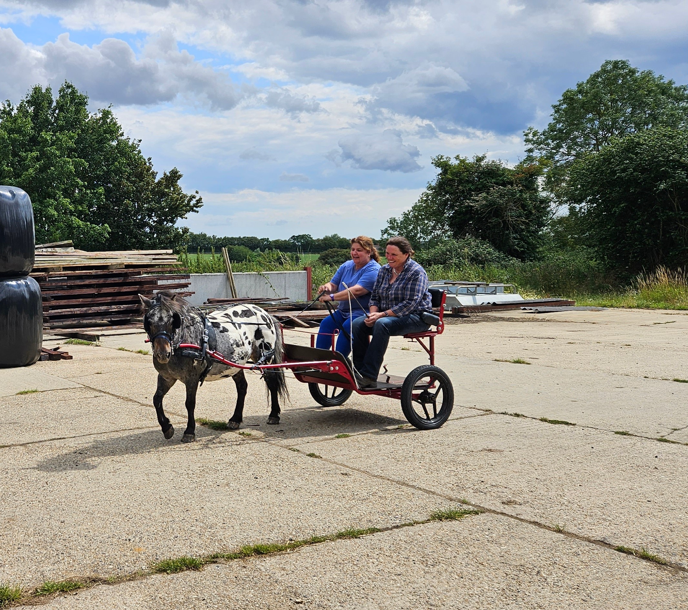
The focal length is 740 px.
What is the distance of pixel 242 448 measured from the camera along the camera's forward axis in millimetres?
6121

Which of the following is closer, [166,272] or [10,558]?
[10,558]

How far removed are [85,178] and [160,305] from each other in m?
42.9

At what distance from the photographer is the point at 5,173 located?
126ft

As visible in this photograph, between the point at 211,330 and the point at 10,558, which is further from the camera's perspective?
the point at 211,330

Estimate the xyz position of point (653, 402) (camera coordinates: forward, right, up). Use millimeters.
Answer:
(8047, 3348, -1050)

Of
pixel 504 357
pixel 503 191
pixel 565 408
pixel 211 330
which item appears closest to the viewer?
pixel 211 330

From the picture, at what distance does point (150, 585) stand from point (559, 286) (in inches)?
1133

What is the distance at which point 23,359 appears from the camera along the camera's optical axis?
37.1ft

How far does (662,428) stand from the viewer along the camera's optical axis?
22.2ft

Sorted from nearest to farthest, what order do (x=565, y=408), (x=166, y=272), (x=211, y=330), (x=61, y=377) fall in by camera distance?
(x=211, y=330) < (x=565, y=408) < (x=61, y=377) < (x=166, y=272)

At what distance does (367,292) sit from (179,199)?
40.3m

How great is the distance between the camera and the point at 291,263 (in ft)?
96.2

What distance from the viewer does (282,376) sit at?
7.07m

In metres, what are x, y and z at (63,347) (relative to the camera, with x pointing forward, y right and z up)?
(14.36, -5.42, -0.81)

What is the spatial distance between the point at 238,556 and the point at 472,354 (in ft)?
30.1

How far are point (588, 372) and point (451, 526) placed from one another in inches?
262

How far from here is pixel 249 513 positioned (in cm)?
448

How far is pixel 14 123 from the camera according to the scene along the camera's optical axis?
4003cm

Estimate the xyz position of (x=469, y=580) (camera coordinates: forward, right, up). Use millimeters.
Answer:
(3545, 597, -1313)

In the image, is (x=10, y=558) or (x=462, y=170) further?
(x=462, y=170)

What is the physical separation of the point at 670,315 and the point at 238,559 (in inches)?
763

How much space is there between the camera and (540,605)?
3303mm
